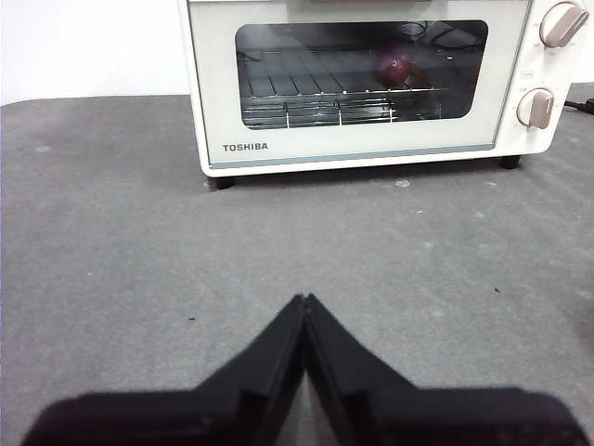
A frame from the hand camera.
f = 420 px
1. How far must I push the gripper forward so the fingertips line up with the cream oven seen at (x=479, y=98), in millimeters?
Around 315 mm.
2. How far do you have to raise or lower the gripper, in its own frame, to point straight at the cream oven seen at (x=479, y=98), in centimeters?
Up by 4.2 cm.
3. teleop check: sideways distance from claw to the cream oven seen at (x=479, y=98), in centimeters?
Right by 16.5 cm.
